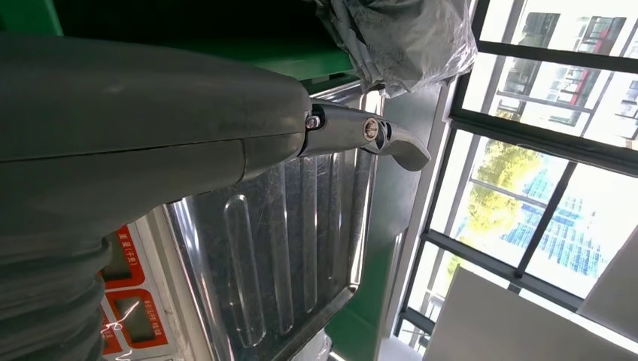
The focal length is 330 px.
What's the camera depth reading for the surface at (x=131, y=230)? Answer in mm. Reply in plain English.
=> The camera's distance to the surface at (x=131, y=230) comes out to 213 millimetres.
